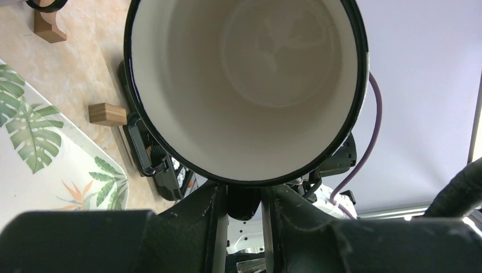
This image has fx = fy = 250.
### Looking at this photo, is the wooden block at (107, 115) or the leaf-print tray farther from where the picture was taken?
the wooden block

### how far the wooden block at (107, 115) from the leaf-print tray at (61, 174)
0.118 m

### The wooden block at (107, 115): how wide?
0.036 m

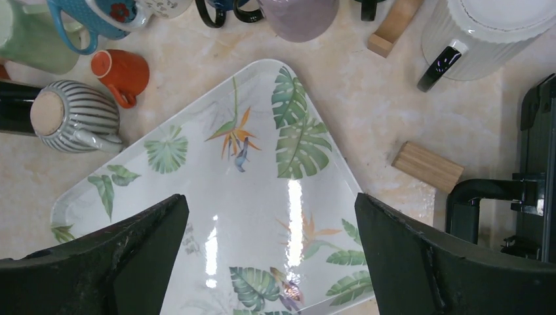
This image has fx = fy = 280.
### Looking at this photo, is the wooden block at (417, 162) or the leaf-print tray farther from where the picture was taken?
the leaf-print tray

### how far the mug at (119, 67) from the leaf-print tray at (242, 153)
0.205 m

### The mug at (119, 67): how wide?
0.066 m

